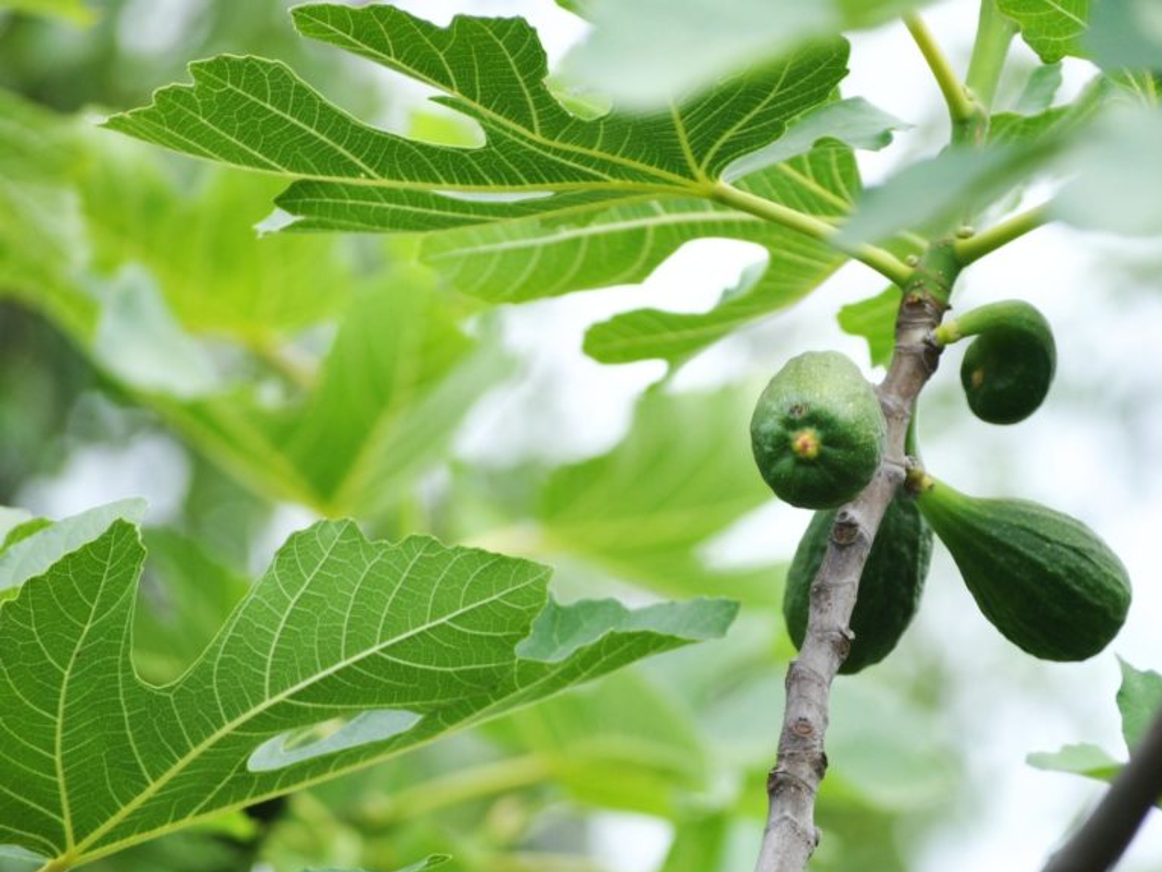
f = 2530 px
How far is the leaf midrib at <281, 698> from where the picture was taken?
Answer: 519 millimeters
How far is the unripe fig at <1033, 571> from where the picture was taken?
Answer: 523 millimeters
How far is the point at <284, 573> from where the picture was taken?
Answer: 511 millimeters
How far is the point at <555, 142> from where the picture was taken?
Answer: 527 millimeters
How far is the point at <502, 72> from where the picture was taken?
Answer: 518 millimeters
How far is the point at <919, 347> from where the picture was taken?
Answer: 510 millimeters
